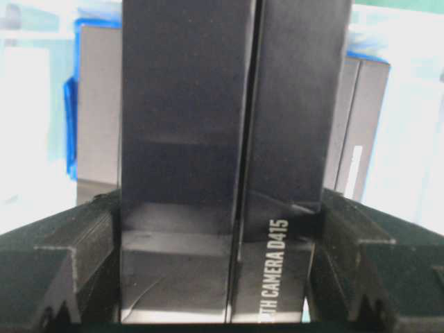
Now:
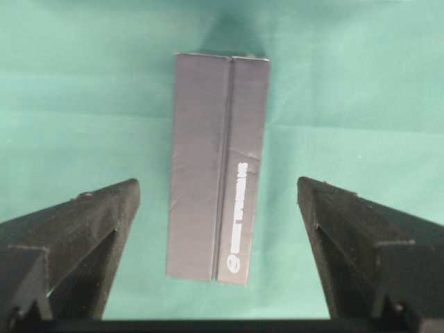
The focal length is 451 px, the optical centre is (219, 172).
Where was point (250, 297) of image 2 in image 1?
out of view
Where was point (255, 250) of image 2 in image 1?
out of view
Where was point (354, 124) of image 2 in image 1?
hidden
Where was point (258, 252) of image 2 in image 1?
out of view
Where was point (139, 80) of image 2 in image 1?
hidden
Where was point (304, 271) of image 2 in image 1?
out of view
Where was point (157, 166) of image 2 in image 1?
hidden
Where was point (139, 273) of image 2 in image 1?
out of view
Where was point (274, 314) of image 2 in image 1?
out of view
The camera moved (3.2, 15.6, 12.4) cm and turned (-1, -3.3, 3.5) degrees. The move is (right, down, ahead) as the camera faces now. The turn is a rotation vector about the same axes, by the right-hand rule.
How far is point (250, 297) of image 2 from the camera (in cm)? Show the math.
Match in image 1: out of view, so can't triangulate
Depth ~ 39.5 cm
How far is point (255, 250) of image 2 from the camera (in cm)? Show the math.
Match in image 1: out of view, so can't triangulate
Depth ~ 38.2 cm
